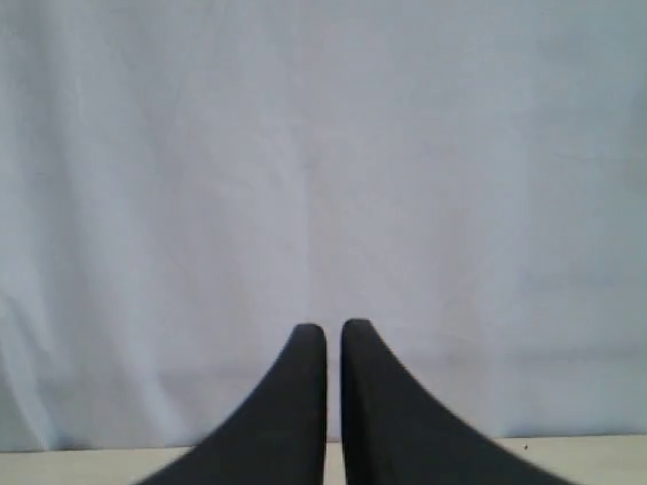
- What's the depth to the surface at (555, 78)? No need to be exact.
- About 63 centimetres.
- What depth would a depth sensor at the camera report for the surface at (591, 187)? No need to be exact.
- About 66 centimetres.
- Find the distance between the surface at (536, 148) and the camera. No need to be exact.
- About 65 centimetres.
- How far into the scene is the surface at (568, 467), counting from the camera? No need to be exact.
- About 67 centimetres.
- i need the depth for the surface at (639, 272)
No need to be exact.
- About 67 centimetres.
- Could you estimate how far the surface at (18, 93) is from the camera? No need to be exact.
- About 71 centimetres.
